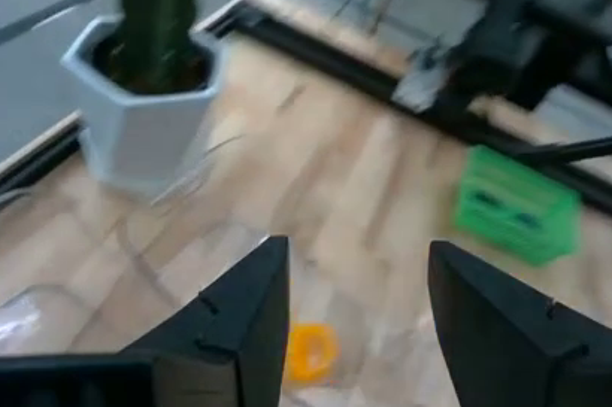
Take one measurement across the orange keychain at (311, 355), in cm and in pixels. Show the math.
Real size ≈ 4.9 cm
Edges: (311, 324), (311, 382)
Size in pixels = 382 - 324 = 58 px
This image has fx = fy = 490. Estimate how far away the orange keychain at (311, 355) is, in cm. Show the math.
Distance = focal length × real size / size in pixels = 490 × 4.9 / 58 = 41.4 cm
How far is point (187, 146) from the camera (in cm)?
46.8
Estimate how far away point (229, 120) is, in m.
0.62
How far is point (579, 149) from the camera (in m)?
0.69
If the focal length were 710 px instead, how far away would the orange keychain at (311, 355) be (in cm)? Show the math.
Distance = focal length × real size / size in pixels = 710 × 4.9 / 58 = 60.0 cm
